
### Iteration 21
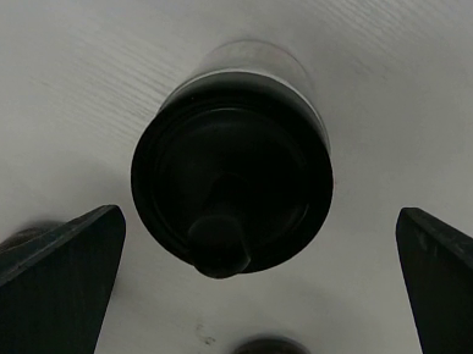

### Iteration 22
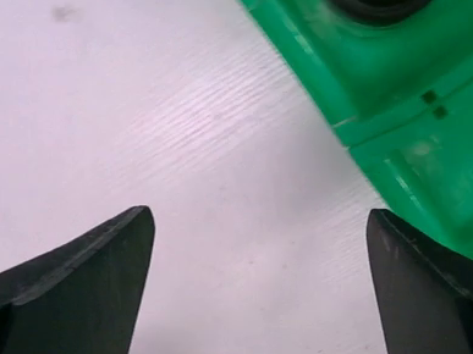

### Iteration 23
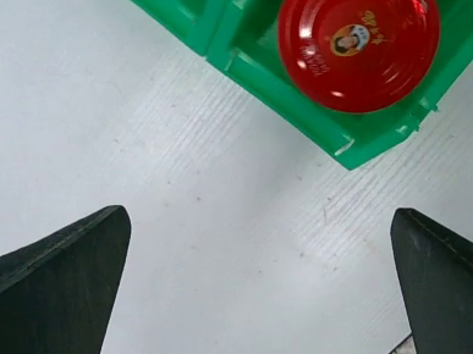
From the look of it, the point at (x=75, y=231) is 125 millimetres from the camera.
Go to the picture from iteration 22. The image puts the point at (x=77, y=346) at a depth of 102 millimetres.
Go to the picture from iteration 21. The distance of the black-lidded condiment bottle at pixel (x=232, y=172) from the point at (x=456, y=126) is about 156 millimetres.
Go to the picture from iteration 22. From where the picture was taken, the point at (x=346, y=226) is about 341 millimetres away.
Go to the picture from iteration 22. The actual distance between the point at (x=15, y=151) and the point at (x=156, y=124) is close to 119 millimetres.
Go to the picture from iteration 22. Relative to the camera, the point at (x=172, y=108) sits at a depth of 350 millimetres.
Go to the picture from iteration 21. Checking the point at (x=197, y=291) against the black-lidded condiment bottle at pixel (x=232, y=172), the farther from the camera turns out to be the point at (x=197, y=291).
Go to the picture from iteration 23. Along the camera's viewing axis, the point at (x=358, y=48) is 187 millimetres out.
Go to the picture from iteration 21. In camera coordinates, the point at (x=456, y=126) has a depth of 239 millimetres.
